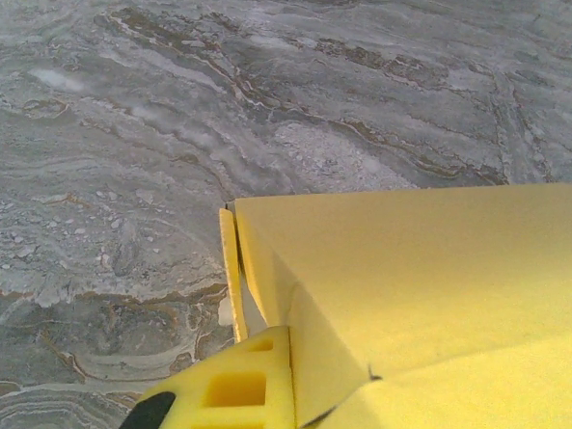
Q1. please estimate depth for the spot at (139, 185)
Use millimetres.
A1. Roughly 197 mm.

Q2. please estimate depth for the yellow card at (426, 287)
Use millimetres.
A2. Roughly 78 mm.

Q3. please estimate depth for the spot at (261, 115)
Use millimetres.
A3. Roughly 248 mm.

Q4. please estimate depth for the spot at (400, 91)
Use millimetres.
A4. Roughly 299 mm.

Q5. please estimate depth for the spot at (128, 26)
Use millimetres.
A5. Roughly 272 mm.

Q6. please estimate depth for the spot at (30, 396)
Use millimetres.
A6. Roughly 136 mm.

